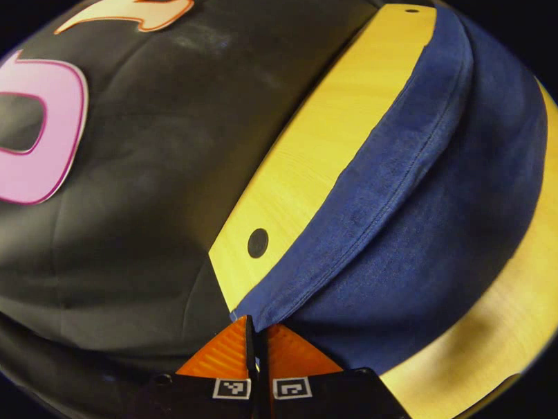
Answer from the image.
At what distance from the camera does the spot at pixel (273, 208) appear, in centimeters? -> I'd estimate 43.3 cm.
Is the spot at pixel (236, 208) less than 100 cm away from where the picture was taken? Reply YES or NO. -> YES
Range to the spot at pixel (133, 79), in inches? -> It's roughly 9.2 in from the lens.
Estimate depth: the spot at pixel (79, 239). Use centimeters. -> Roughly 31.7 cm from the viewpoint.
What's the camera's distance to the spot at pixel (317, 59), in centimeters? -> 39.3 cm or so.
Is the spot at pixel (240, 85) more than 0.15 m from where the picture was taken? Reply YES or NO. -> YES
